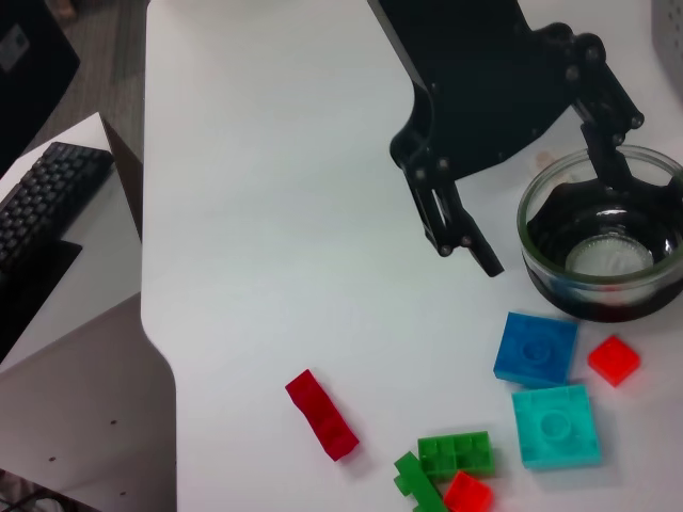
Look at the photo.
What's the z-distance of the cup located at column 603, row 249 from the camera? Approximately 32.2 centimetres.
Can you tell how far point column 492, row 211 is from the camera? Approximately 36.0 centimetres.
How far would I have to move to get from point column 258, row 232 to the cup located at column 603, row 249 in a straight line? Approximately 20.6 centimetres.
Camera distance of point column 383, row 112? Approximately 43.6 centimetres.
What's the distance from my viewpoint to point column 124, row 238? Approximately 77.3 centimetres.
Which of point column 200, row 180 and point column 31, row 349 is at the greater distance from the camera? Point column 31, row 349.
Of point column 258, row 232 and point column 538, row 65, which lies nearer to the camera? Point column 538, row 65.
